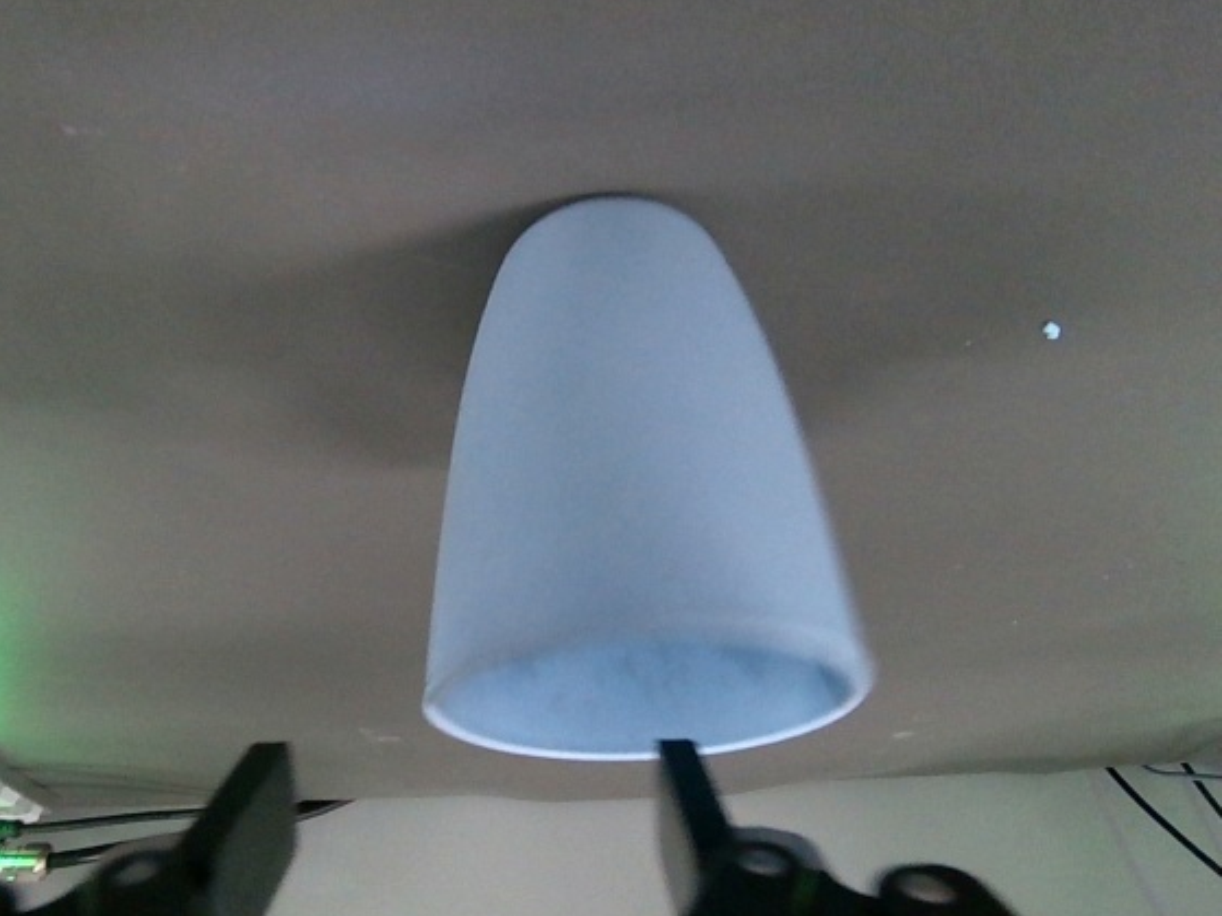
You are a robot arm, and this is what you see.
The true length of the cup, not its pixel size, is 114 mm.
In this image, the depth of the cup is roughly 130 mm.
Edge to edge, the cup spans 67 mm.
